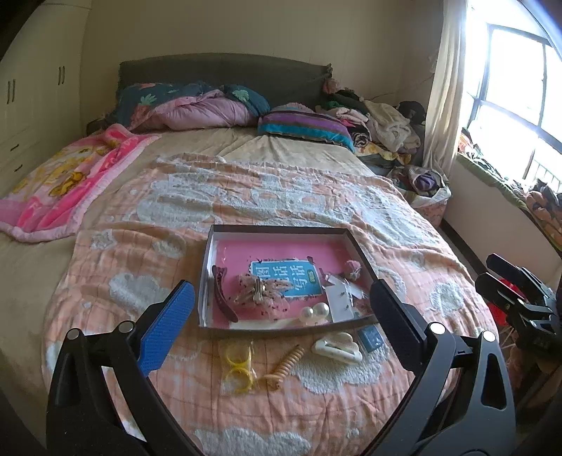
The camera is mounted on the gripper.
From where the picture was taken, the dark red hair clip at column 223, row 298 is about 29.8 cm away.
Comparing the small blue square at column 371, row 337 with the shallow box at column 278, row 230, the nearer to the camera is the small blue square.
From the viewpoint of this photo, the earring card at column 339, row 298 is 33.6 cm away.
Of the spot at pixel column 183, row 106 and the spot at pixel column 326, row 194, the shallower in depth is the spot at pixel column 326, row 194.
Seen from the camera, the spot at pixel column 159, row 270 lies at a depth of 34.4 cm.
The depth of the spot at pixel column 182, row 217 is 47.9 cm.
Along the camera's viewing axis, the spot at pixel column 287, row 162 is 88.0 cm out.
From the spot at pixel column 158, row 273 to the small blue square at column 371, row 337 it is 37.7 cm.
